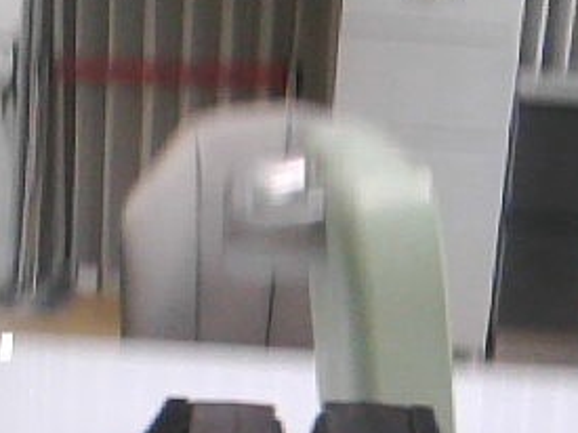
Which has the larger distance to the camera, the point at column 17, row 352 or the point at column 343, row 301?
The point at column 17, row 352.

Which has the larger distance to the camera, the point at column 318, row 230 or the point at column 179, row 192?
The point at column 179, row 192.

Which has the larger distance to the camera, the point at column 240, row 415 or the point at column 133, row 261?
The point at column 133, row 261.

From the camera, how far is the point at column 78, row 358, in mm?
915 mm.

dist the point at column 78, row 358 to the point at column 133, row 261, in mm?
635 mm.

